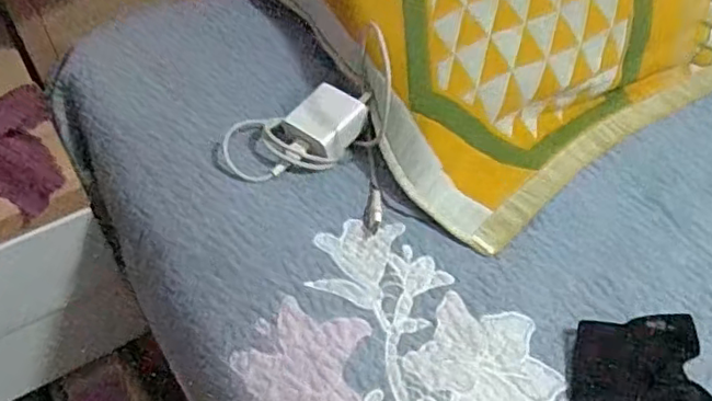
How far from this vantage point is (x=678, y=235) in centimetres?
44.9

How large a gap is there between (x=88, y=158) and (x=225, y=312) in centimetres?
18.1

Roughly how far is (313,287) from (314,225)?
4.6 centimetres

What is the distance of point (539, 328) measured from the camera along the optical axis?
412mm

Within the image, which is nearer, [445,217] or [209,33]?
[445,217]

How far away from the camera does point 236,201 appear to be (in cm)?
45.4

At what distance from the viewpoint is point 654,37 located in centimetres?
51.5

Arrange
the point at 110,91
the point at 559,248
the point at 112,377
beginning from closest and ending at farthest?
1. the point at 559,248
2. the point at 110,91
3. the point at 112,377

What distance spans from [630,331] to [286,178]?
9.36 inches

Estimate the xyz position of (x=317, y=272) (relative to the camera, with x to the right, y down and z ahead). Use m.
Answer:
(-0.024, 0.045, 0.425)

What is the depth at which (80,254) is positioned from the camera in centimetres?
54.3

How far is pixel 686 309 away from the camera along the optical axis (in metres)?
0.42

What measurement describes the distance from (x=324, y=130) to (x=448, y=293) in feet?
0.48

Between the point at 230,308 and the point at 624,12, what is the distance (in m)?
0.35

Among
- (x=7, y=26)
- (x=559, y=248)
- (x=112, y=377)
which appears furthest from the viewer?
(x=112, y=377)

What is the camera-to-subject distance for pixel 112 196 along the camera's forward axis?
1.619ft

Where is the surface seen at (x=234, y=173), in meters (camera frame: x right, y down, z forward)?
(-0.082, -0.018, 0.465)

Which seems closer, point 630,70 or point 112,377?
point 630,70

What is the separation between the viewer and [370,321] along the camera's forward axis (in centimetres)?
41.0

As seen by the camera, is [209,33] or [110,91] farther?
[209,33]

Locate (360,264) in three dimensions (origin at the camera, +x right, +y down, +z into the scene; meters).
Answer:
(0.003, 0.040, 0.431)

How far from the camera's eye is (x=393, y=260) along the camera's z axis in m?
0.43

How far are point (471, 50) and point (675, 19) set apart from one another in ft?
0.56
